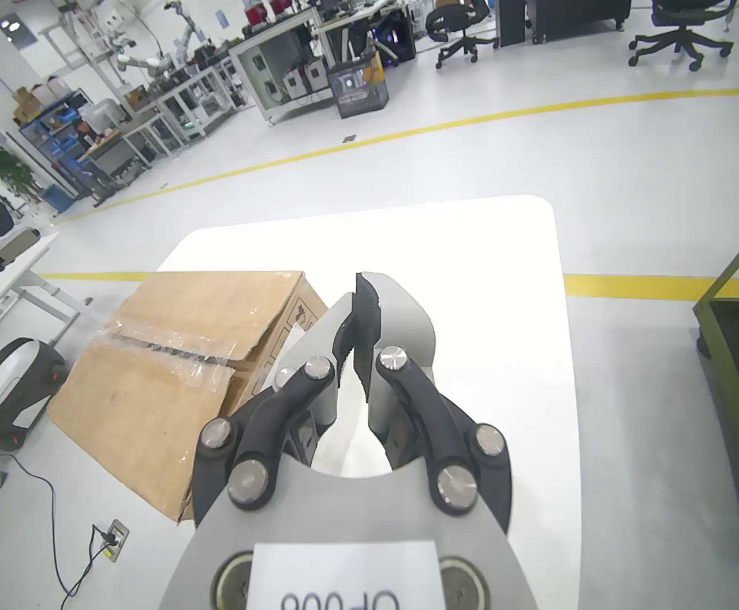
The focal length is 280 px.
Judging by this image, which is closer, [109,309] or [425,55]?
[109,309]

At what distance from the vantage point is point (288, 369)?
8.9cm

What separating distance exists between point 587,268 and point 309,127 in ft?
9.416

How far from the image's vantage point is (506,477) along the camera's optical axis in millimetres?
63

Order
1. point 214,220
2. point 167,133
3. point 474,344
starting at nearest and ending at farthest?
point 474,344 → point 214,220 → point 167,133

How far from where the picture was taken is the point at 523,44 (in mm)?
2468

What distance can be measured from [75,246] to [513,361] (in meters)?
4.571

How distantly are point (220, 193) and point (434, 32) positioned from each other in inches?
105.58

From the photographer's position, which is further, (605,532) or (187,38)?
(187,38)

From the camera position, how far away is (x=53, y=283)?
270.9 centimetres

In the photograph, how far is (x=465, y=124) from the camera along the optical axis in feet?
6.257

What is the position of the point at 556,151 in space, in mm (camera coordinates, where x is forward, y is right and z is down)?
(1442, 1096, -802)

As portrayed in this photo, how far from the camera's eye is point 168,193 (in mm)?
3068

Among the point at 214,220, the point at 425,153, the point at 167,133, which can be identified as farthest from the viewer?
the point at 167,133

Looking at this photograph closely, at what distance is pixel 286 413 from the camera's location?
0.074m

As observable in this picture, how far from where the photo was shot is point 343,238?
58.9 centimetres

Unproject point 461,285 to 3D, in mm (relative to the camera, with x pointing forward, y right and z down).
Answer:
(418, 156, -16)

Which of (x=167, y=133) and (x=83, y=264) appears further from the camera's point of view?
(x=167, y=133)

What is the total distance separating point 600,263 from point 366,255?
1.019 meters

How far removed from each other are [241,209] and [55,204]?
13.367 ft

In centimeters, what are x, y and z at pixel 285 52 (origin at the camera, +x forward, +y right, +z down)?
(294.8, -81.6, -274.4)

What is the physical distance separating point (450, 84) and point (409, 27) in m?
1.317

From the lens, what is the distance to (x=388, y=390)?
8.5 cm
